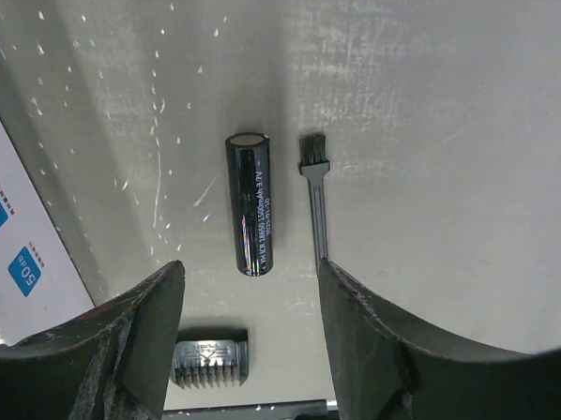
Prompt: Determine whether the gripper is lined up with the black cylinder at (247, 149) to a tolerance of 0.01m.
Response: No.

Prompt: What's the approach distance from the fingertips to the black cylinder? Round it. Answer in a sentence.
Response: Depth-wise, along the approach, the black cylinder lies in front of the fingers by 0.03m.

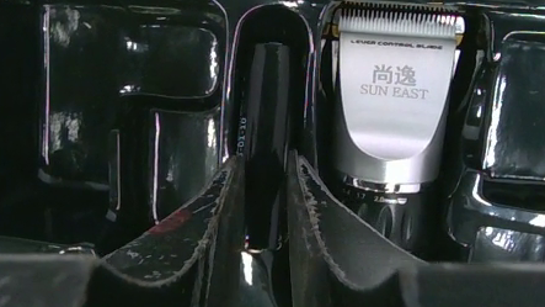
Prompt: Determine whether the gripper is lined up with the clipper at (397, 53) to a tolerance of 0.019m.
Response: No.

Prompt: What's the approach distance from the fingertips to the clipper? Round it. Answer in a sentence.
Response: Depth-wise, along the approach, the clipper lies in front of the fingers by 0.03m.

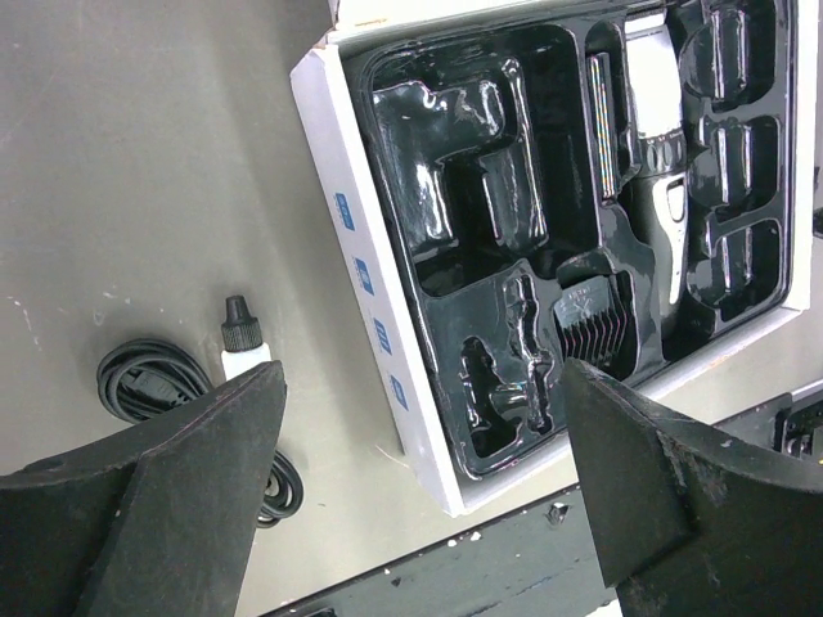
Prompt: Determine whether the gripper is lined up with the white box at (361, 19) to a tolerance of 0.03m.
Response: No.

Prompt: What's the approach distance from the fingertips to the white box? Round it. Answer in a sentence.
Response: Depth-wise, along the approach, the white box lies in front of the fingers by 0.10m.

